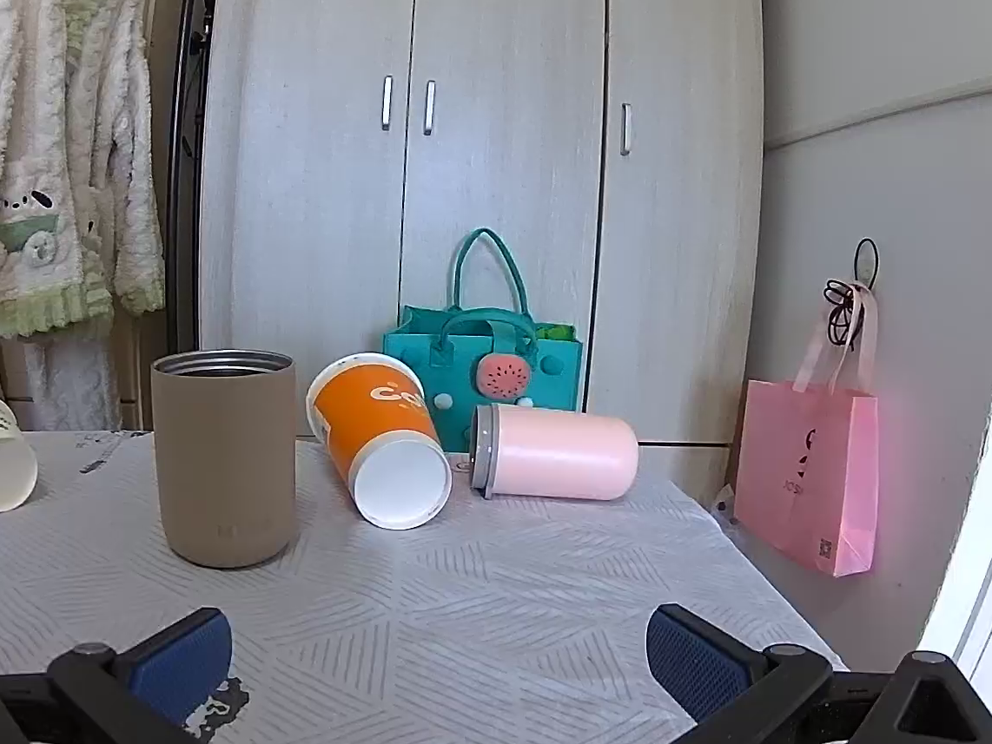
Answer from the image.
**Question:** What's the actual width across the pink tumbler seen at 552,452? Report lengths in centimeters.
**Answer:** 6.1 centimeters

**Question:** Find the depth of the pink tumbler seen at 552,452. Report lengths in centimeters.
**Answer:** The camera is 42.8 centimeters from the pink tumbler seen at 552,452.

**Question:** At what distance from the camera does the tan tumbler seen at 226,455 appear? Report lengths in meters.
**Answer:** Roughly 0.299 meters.

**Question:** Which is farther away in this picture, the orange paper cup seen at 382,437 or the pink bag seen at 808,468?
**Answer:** It would be the pink bag.

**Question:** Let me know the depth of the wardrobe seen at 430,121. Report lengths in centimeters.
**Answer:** Around 100.1 centimeters.

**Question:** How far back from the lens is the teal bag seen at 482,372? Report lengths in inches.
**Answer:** Its depth is about 36.5 inches.

